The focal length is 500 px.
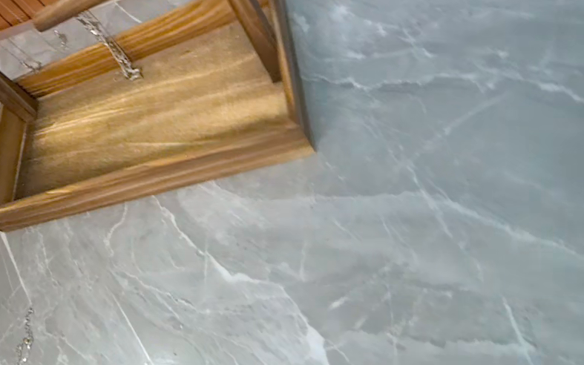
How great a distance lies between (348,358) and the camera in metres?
0.325

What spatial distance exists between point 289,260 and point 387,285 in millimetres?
60

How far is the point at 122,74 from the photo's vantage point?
1.543 ft

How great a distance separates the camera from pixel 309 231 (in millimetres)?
360

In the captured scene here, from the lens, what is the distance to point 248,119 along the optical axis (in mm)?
406

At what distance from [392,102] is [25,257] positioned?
1.082ft

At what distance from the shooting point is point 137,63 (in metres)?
0.470

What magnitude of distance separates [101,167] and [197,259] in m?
0.133

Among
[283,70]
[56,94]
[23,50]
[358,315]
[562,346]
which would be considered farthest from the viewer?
[23,50]

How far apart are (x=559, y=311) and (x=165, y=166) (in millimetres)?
237

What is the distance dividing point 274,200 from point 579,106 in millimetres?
181

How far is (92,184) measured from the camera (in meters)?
0.382

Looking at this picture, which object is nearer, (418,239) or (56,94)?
(418,239)

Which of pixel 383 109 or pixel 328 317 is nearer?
pixel 328 317

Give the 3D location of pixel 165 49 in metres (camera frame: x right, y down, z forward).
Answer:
(-0.121, -0.120, 0.466)

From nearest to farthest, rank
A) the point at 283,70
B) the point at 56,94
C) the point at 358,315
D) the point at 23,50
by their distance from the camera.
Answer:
the point at 358,315 < the point at 283,70 < the point at 56,94 < the point at 23,50

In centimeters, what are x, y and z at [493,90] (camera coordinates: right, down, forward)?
(11.9, -5.7, 36.5)

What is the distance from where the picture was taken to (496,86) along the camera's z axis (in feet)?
1.195

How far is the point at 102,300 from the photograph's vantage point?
38.1 cm

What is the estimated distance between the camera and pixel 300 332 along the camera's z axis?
1.103ft

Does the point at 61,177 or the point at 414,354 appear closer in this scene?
the point at 414,354

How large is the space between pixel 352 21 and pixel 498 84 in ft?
0.364

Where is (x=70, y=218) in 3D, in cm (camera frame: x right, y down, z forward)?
(-19.7, 3.3, 42.3)
